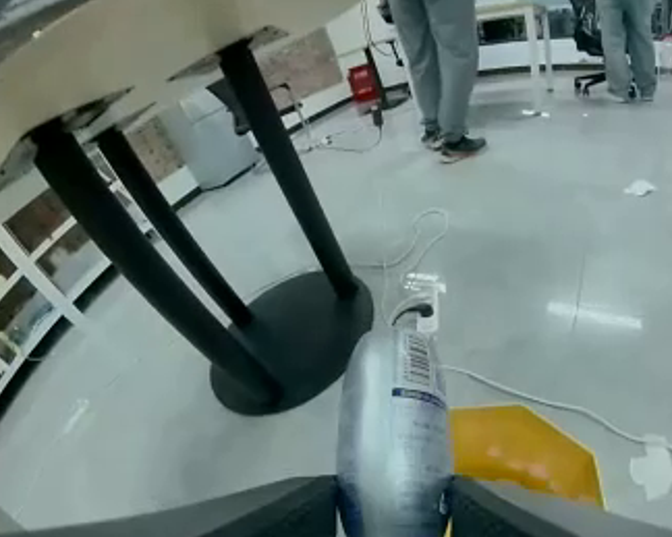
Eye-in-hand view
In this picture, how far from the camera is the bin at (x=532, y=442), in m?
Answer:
0.262 metres
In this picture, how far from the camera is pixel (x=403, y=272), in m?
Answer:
0.980 metres
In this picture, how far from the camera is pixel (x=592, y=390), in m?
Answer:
0.451 metres
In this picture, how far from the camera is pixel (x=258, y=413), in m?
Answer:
0.759 metres
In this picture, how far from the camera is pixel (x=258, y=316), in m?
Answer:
1.103 metres
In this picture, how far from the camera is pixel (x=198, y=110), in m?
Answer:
2.828 metres
